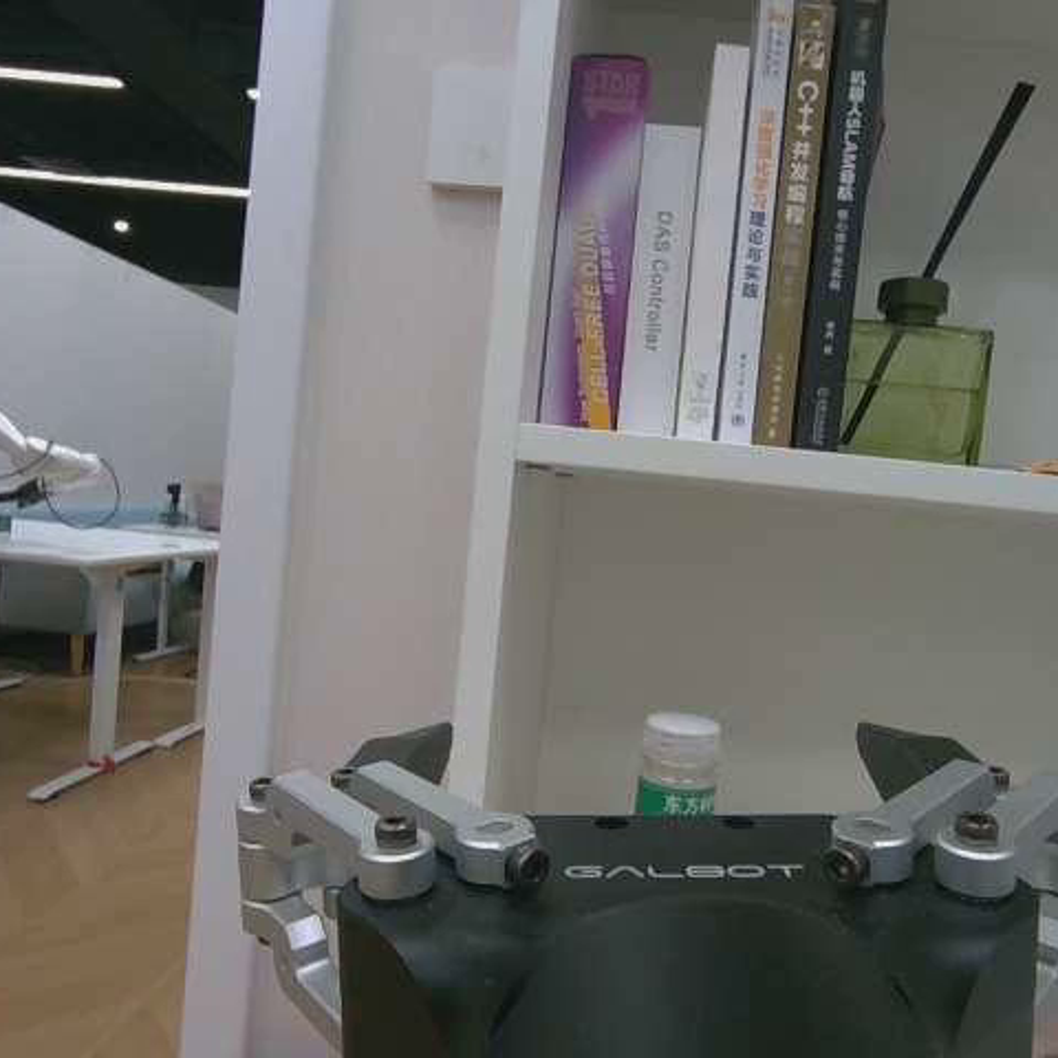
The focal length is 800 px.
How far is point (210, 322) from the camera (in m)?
4.506
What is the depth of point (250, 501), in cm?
58.1
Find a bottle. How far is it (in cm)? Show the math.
Location: (675, 783)
Edges: (642, 761), (716, 769)
Size in pixels = √((716 - 642)² + (769 - 761)²) = 74 px
Physical size ≈ 3.6 cm
Distance = focal length · physical size / size in pixels = 800 · 3.6 / 74 = 38.9 cm
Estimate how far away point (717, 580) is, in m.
0.563
